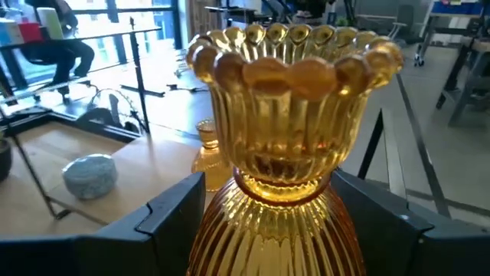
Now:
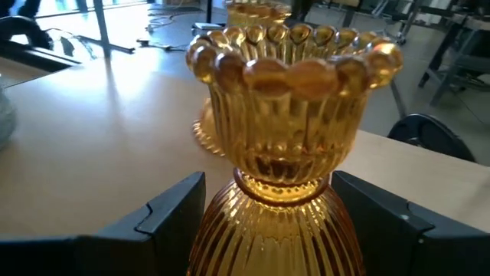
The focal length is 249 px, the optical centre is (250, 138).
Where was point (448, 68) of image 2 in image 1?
[463, 88]
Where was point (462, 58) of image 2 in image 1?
[473, 79]
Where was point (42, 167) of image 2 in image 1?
[127, 196]
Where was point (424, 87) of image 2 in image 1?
[442, 109]
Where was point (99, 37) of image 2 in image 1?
[136, 85]
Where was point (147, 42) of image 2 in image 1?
[175, 86]
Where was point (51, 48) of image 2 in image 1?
[115, 122]
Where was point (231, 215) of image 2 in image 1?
moved
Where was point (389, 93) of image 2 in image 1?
[404, 117]
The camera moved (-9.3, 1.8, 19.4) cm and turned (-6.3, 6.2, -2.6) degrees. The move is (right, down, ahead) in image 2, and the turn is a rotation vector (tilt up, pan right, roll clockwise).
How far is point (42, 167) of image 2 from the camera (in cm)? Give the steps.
In image 1: (127, 196)
Lens distortion: small
Without the rotation = (127, 196) rotated by (6.3, -6.2, 2.6) degrees = (92, 164)
Shift in x = 92 − 42 = 50 px
Pixels from centre = 92 − 250 = -158 px
Depth = (focal length × move right − pixels from centre × move ahead) ÷ shift = (249 × (-9.3) − (-158) × 19.4) ÷ 50 = (-2315.7 − (-3065.2)) ÷ 50 = 749.5 ÷ 50 = 15.0 cm
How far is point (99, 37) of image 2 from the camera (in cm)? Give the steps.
In image 1: (136, 85)
Lens distortion: small
Without the rotation = (136, 85) rotated by (6.3, -6.2, 2.6) degrees = (101, 45)
Shift in y = 45 − 37 = 8 px, too small to triangulate
Depth by eye ≈ 272.3 cm
